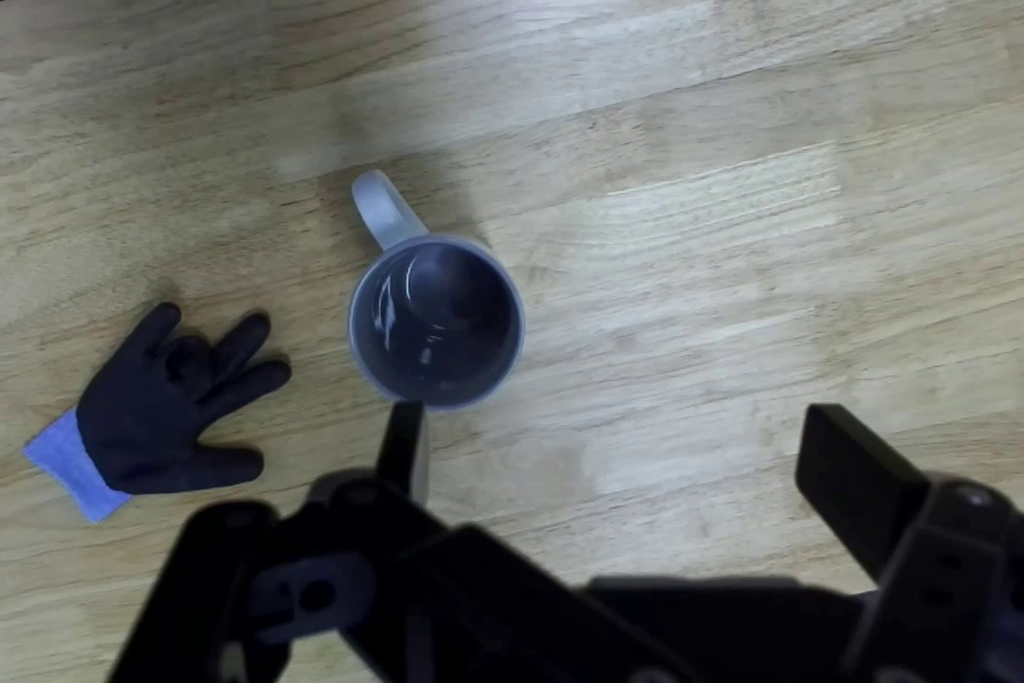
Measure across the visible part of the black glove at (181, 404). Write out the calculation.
Real span: about 11.1 cm
Endpoints: (173, 492), (189, 334)
Apparent span = sqrt((189 - 173)^2 + (492 - 334)^2) = 159 px
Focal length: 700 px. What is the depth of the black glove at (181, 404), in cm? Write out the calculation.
Depth = focal length * real span / apparent span = 700 * 11.1 / 159 = 48.9 cm
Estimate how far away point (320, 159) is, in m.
0.432
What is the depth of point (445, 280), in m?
0.443
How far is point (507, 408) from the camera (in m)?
0.474
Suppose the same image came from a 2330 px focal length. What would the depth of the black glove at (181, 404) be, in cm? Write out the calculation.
Depth = focal length * real span / apparent span = 2330 * 11.1 / 159 = 162.7 cm
